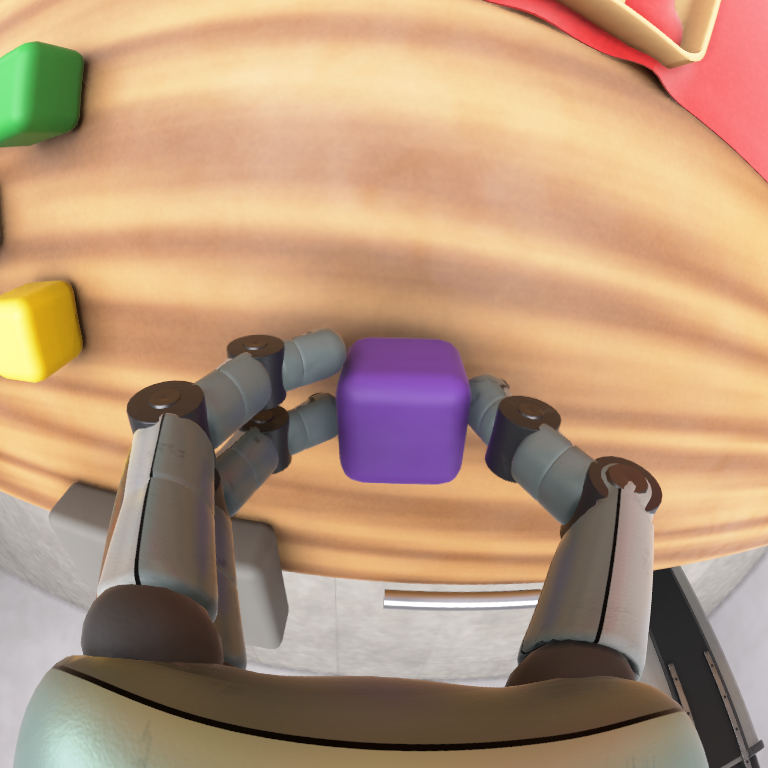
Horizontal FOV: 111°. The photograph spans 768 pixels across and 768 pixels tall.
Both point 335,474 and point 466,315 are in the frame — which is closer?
point 466,315

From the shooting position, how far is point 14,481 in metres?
0.223

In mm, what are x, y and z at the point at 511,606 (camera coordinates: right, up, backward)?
(86, -151, -230)

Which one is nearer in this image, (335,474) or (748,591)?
(335,474)

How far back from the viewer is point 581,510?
7.9 centimetres

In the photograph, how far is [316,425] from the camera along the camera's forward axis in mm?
121

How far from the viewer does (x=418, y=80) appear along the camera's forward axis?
112 millimetres

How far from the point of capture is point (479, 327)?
0.510 feet

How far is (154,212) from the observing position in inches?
5.30

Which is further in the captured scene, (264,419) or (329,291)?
(329,291)

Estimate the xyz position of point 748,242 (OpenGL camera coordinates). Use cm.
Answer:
(17.8, 6.9, -12.6)

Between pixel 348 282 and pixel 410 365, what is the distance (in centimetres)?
5.1

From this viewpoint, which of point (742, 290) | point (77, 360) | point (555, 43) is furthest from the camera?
point (77, 360)

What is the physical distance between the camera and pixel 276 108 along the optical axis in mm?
117

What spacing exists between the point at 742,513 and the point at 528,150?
31.5 centimetres

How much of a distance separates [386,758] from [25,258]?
0.243 meters

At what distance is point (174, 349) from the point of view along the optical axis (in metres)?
0.164

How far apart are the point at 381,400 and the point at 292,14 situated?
0.476 feet

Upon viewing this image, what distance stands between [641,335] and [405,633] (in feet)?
6.399

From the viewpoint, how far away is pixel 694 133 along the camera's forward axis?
0.108m

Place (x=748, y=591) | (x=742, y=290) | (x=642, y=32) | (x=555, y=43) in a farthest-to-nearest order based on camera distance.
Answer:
(x=748, y=591) > (x=742, y=290) > (x=555, y=43) > (x=642, y=32)

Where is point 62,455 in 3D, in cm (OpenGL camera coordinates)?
(-21.6, -4.8, -20.2)

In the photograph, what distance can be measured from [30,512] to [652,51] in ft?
8.453
